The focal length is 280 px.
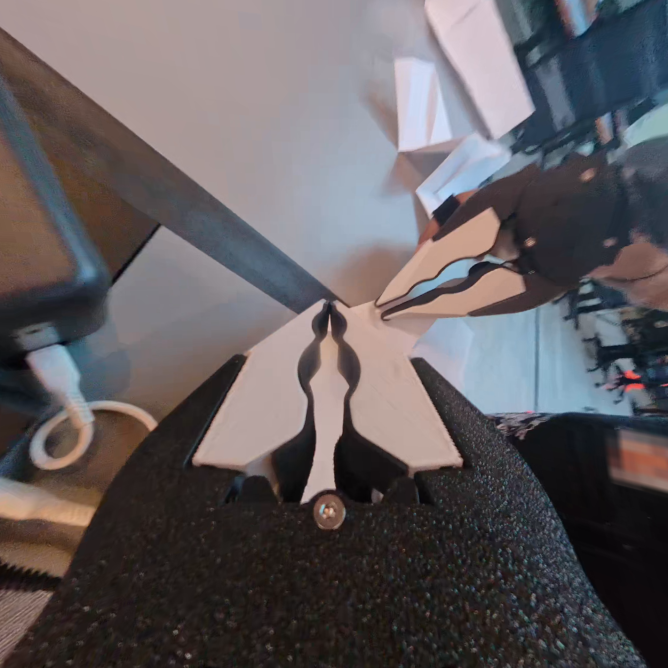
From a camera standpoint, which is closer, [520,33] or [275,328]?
[275,328]

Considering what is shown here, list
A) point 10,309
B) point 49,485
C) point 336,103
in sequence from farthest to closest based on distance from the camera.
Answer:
point 336,103, point 49,485, point 10,309

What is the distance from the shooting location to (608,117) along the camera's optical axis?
1880 mm

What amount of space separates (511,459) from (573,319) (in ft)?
14.776

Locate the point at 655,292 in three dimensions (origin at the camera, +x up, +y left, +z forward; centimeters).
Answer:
(3.5, -27.0, 23.5)

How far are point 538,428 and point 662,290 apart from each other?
296mm

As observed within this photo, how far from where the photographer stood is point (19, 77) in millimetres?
118

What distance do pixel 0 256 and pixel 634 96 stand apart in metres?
2.411

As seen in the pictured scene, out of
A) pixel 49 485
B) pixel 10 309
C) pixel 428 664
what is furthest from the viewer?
pixel 49 485

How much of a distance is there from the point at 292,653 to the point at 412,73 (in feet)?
1.269

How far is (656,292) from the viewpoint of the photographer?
234 millimetres

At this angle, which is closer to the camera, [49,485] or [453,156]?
[49,485]

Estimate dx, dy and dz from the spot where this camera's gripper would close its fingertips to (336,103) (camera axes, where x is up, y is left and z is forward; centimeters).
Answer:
(18.7, -0.2, 9.2)

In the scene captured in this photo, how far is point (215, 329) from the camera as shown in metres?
0.154

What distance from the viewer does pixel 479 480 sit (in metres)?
0.061

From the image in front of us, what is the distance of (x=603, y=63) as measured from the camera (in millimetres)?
1392

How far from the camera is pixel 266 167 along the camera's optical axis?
19.0 cm

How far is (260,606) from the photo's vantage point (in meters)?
0.041

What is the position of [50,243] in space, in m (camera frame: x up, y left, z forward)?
(0.023, 0.074, 0.073)

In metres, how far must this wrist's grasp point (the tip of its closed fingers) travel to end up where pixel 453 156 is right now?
0.232

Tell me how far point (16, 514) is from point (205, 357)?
0.081m

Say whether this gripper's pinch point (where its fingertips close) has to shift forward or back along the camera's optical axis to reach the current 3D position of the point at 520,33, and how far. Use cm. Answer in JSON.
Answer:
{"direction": "forward", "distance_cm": 203.7}

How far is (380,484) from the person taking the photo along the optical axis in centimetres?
7.2

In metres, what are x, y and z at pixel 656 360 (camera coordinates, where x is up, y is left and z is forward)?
(-0.298, -3.661, 3.183)

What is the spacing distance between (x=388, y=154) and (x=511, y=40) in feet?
10.210

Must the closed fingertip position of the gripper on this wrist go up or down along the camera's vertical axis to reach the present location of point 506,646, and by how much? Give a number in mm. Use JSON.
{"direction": "down", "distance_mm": 57}

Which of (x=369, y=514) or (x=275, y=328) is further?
(x=275, y=328)
